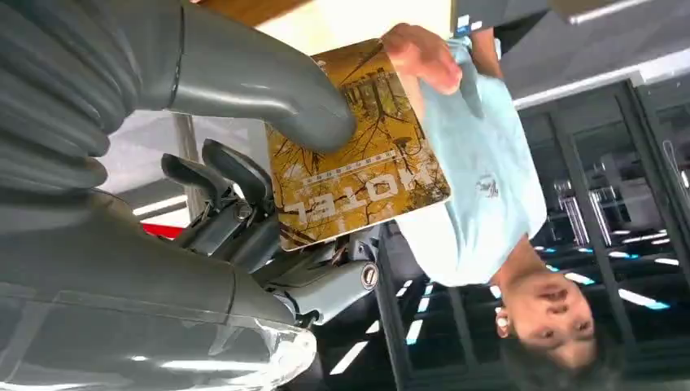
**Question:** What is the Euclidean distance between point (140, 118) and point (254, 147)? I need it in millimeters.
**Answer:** Best guess: 1123mm.

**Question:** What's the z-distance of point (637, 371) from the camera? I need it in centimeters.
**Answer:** About 257.3cm from the camera.

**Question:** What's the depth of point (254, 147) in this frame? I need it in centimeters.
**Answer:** Around 121.8cm.

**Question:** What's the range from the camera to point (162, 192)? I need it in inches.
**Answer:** Looks like 113.9in.

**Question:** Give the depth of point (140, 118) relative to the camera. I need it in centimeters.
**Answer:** Estimated at 193.6cm.

